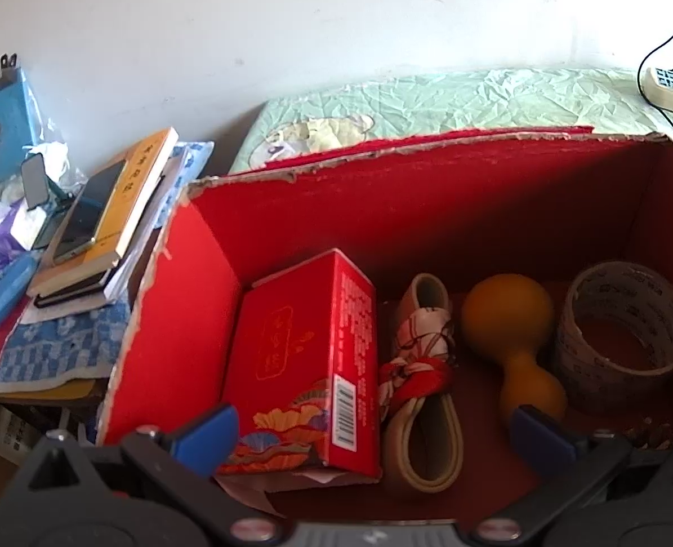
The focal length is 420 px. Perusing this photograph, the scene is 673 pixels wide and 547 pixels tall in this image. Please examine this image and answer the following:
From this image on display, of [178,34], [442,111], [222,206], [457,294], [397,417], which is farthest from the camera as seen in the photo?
[178,34]

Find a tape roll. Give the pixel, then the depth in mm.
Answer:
(618, 336), 240 mm

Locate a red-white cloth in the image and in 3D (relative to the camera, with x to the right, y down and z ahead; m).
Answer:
(424,381), at (0.046, 0.056, 0.212)

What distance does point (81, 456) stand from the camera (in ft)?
0.241

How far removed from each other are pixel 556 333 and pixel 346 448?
14.0 centimetres

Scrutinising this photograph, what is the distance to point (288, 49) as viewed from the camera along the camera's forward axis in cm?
57.0

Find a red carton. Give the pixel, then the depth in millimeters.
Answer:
[303, 364], 213 millimeters

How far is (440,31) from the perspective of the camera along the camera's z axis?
530mm

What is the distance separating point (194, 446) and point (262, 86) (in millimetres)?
623

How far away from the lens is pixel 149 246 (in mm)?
469

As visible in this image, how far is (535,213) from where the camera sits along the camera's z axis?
0.238m

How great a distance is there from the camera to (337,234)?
25.9 cm

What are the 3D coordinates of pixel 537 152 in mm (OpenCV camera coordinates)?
(109, -69, 207)

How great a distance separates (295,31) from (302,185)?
446 mm

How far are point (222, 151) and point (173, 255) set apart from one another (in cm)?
55.0

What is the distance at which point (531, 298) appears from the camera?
22.2cm

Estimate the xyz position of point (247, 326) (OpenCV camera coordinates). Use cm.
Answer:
(-5.7, 3.3, 26.4)

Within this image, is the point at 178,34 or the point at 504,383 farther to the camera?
the point at 178,34

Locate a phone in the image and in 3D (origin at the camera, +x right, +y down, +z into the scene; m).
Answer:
(95, 212), at (-0.298, -0.079, 0.452)

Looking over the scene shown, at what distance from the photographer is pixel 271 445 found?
0.194 metres

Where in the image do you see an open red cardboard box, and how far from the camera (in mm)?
[420,200], 238 mm

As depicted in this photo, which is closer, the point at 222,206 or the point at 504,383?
the point at 504,383

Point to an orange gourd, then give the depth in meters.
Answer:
(517, 336), 0.219 meters
